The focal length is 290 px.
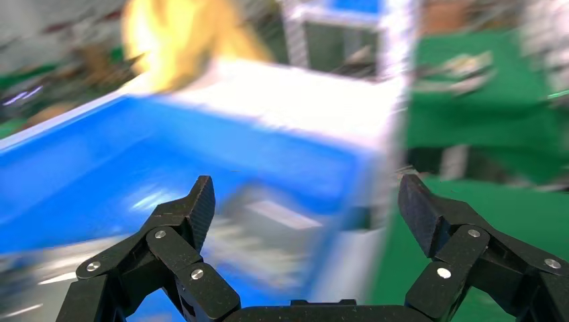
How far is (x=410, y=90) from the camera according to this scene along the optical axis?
1.253 meters

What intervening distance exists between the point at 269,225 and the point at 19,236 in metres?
0.338

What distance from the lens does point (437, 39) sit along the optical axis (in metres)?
1.804

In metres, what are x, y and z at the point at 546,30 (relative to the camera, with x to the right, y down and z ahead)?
(1.167, -0.600, 1.295)

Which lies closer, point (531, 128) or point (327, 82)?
point (327, 82)

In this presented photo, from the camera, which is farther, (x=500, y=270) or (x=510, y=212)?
(x=510, y=212)

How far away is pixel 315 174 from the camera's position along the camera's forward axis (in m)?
0.378

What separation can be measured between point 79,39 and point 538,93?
12.635 feet

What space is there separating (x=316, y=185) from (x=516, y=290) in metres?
0.294

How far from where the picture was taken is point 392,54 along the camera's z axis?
2.067 ft

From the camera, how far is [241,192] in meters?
0.430

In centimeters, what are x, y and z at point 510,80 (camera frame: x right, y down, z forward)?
(94.8, -35.3, 121.5)

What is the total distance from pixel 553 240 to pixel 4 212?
93.9 centimetres

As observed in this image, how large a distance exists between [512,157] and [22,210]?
62.25 inches

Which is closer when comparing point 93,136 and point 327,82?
point 93,136

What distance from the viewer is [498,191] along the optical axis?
27.50 inches

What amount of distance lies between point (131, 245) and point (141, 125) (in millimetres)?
514

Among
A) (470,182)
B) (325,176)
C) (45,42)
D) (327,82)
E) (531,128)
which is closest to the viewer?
(325,176)

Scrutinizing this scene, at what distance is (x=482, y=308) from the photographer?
48.6 centimetres

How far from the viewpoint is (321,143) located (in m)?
0.347

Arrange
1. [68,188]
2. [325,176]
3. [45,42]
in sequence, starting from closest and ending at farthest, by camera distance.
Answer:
[325,176]
[68,188]
[45,42]

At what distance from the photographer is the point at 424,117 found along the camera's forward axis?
4.131ft

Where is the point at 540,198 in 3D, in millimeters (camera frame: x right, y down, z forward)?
(584, 78, 661)
